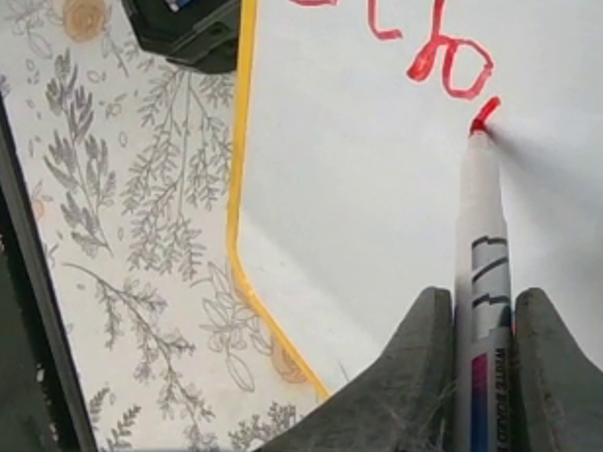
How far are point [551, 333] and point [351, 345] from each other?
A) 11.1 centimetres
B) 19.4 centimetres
B)
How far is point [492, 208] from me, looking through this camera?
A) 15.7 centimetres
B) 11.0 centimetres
A)
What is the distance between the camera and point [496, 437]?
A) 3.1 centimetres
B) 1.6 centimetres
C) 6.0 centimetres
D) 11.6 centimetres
D)
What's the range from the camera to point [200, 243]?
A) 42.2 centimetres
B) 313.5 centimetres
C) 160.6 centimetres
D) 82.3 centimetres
A)
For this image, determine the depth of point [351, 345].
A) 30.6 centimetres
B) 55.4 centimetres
A)
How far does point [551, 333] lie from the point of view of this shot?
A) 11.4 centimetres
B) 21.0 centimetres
A)
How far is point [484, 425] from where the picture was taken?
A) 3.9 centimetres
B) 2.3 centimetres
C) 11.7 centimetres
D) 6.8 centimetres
C)
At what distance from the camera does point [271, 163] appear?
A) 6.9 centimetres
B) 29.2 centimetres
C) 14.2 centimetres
B)
